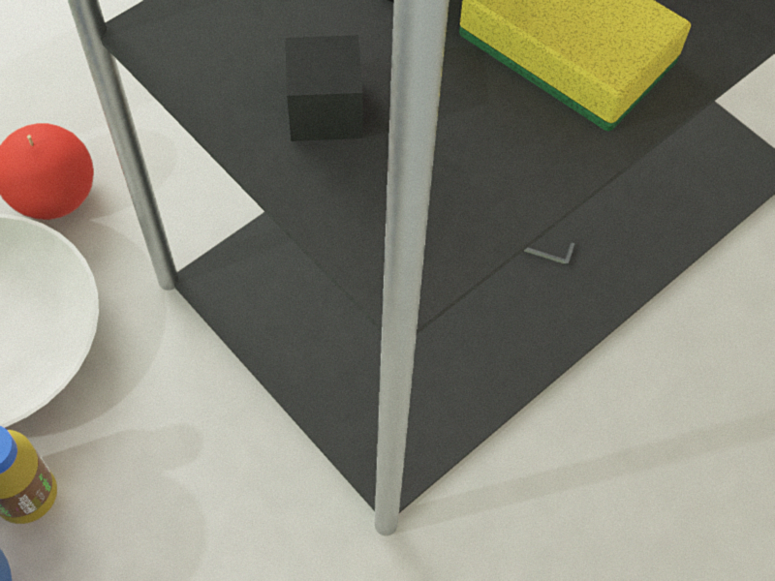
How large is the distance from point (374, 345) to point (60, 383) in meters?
0.23

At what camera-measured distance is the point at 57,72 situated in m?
0.95

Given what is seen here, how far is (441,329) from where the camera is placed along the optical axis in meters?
0.83

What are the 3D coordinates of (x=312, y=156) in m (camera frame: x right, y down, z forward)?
(-0.039, -0.069, 0.573)

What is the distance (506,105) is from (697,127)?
1.297ft

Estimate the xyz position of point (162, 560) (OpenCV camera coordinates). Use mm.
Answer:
(-152, 182, 752)

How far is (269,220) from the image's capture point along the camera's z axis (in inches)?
34.59

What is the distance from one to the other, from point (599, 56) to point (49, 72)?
0.56 meters

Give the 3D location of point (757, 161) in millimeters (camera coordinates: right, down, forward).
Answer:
(304, -106, 917)

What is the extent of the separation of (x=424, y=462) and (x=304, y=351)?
4.83 inches

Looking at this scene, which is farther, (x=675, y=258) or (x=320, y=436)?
(x=675, y=258)

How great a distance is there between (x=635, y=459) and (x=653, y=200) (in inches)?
8.69

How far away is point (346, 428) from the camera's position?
31.30 inches

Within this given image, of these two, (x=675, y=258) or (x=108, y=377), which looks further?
(x=675, y=258)

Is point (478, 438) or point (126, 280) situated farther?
point (126, 280)

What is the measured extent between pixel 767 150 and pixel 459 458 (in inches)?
14.89

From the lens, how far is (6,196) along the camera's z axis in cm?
83.9

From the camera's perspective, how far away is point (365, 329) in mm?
834

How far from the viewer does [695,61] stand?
1.997ft

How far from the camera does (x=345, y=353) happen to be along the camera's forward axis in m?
0.82

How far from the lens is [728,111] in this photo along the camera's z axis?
941mm
